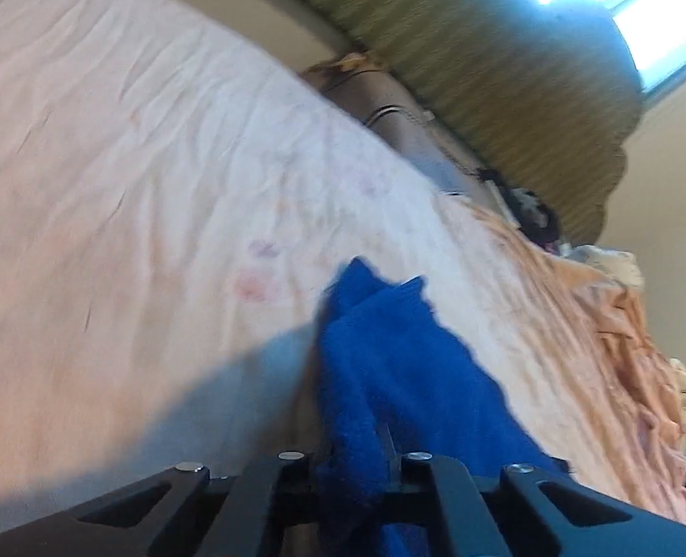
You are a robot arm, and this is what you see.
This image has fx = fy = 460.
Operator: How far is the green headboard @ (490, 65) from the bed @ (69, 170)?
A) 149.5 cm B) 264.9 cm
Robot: A)
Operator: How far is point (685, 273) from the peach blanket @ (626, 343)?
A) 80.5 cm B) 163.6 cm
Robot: B)
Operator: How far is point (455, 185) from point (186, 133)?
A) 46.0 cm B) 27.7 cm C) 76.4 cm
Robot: C)
